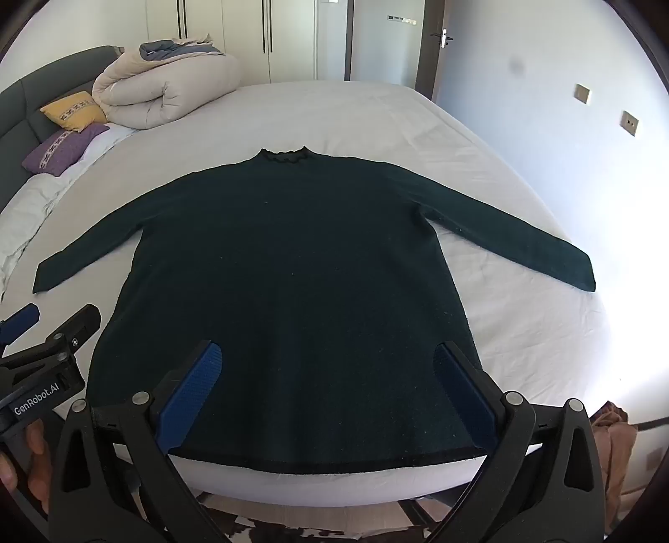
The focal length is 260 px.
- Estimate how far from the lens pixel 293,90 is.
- Around 42.3 in
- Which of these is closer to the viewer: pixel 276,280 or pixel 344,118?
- Pixel 276,280
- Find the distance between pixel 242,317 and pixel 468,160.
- Around 25.1 in
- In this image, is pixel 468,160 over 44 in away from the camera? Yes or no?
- No
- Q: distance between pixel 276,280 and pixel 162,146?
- Around 29.9 in
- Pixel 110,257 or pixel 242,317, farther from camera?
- Pixel 110,257
